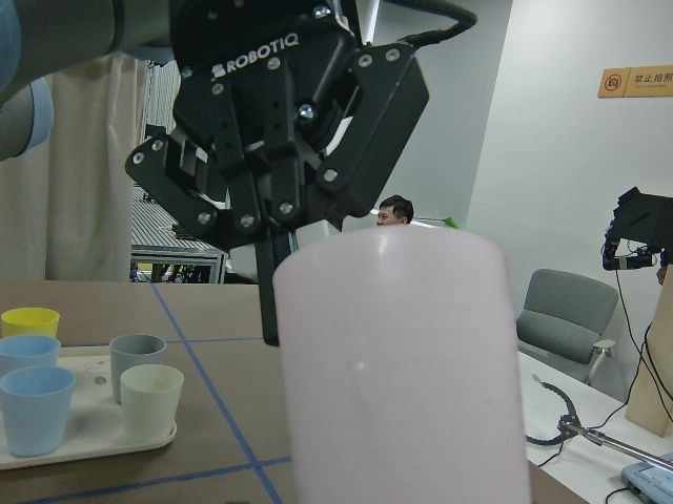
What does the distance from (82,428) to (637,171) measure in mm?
2677

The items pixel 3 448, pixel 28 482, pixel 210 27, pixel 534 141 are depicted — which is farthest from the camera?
pixel 534 141

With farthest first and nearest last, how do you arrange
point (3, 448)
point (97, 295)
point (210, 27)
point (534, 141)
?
point (534, 141), point (97, 295), point (3, 448), point (210, 27)

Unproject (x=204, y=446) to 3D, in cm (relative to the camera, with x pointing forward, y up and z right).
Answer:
(63.8, -25.8, -17.5)

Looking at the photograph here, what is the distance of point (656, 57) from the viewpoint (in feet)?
7.88

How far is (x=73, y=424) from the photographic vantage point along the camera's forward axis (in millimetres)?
636

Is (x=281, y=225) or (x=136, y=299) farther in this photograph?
(x=136, y=299)

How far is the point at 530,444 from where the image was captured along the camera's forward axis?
99.8 cm

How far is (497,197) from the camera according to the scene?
3.19 metres

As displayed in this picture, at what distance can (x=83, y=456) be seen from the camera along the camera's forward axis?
0.57 meters

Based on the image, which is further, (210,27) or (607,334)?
(607,334)

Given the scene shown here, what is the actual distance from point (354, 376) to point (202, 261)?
77.28 inches

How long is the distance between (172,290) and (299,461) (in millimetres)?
1218

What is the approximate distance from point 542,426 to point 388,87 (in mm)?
1118

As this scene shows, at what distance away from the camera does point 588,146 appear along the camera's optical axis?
8.791ft

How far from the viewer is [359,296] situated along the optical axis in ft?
0.36

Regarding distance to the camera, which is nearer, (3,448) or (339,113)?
(339,113)

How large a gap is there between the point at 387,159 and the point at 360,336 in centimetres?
7.7

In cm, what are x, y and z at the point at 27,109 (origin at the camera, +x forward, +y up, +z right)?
(31.8, 9.3, -20.3)

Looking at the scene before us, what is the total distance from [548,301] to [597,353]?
0.38 metres

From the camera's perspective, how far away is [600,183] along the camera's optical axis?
261.3cm

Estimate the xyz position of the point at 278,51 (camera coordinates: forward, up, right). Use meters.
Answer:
(0.177, 0.072, -0.022)

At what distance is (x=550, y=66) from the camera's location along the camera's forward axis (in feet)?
9.49
